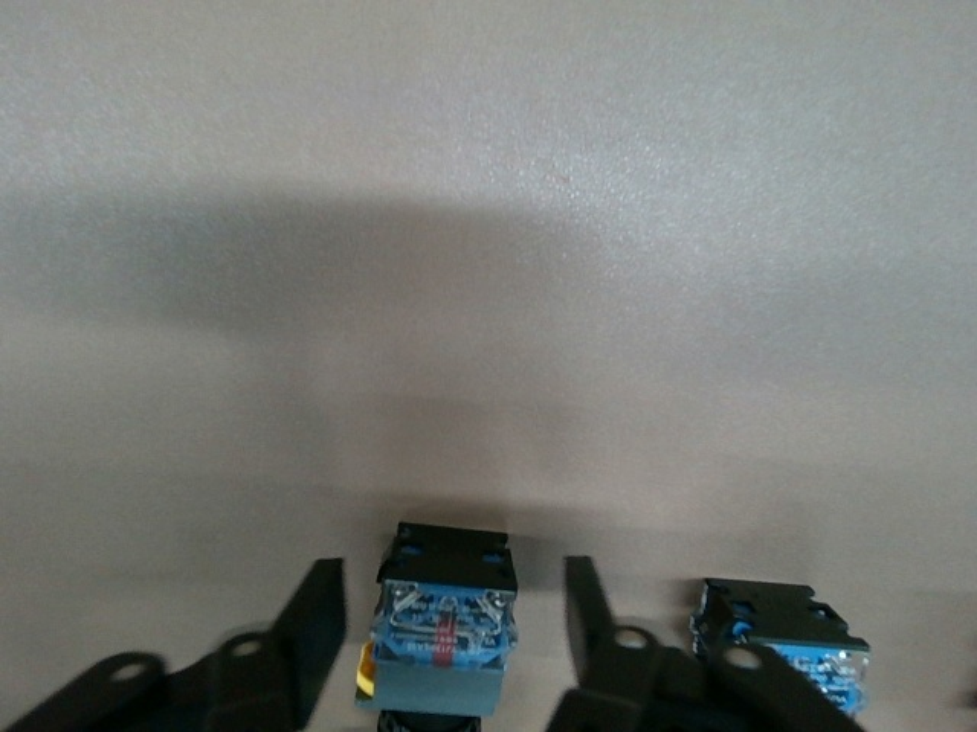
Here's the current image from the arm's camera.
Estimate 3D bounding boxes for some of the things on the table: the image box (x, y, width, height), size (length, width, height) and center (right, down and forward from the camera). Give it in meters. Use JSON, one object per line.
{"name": "blue transparent electrical relay", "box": [356, 523, 162, 195], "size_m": [0.040, 0.037, 0.030], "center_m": [-0.013, 0.068, 0.158]}

